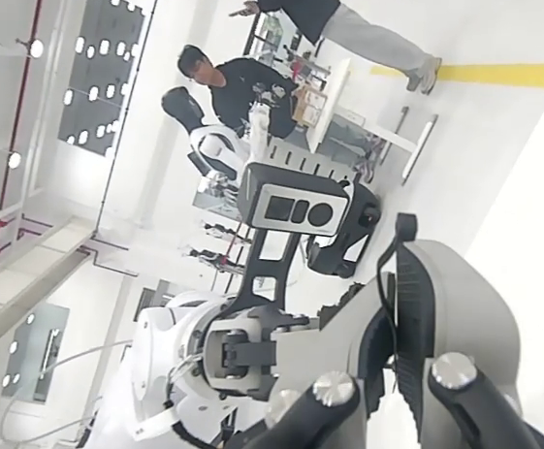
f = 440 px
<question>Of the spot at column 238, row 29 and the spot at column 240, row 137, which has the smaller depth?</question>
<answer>The spot at column 240, row 137</answer>
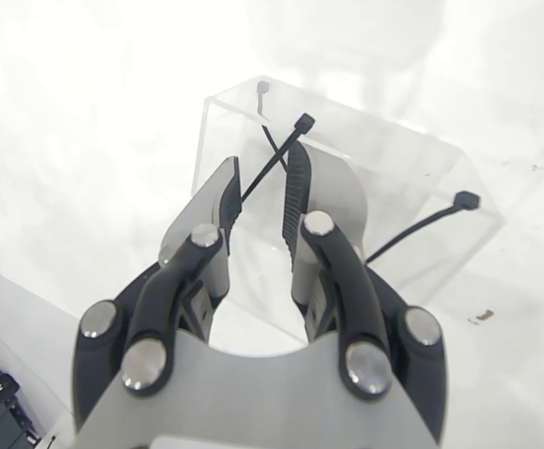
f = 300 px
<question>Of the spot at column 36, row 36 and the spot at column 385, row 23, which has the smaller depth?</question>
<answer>The spot at column 385, row 23</answer>
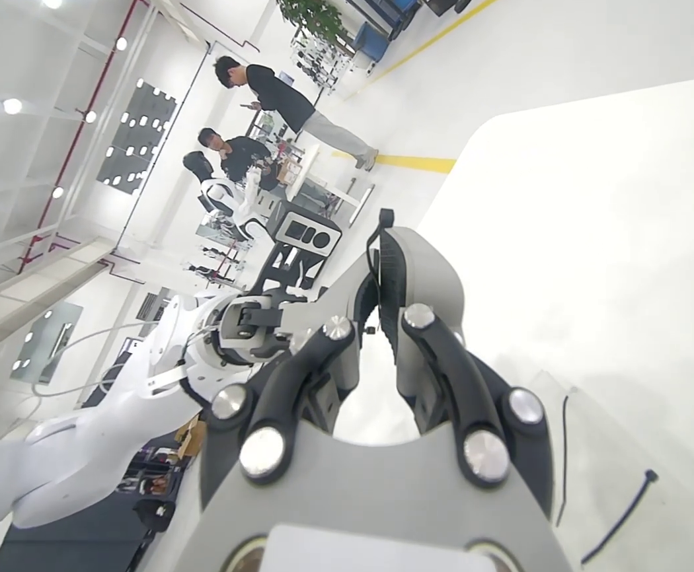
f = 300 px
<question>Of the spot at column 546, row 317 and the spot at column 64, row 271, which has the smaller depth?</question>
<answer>The spot at column 546, row 317</answer>
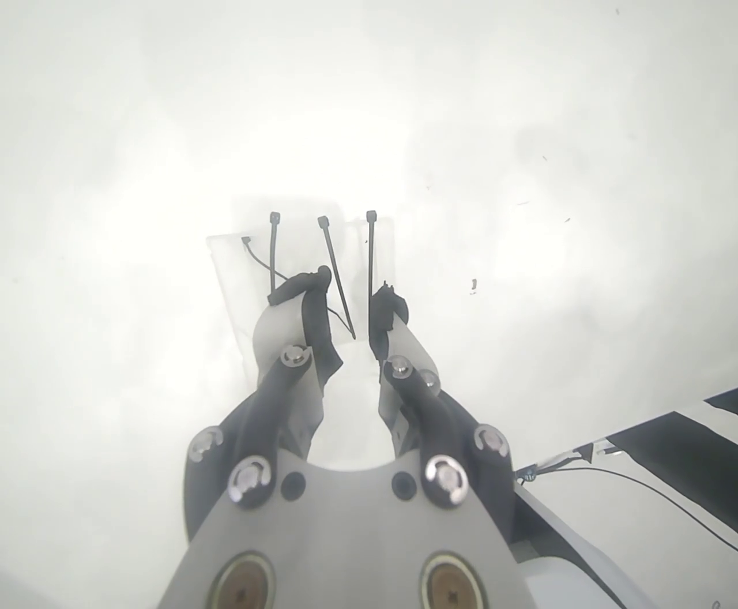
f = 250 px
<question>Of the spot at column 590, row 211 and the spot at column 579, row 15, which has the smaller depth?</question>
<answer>The spot at column 579, row 15</answer>
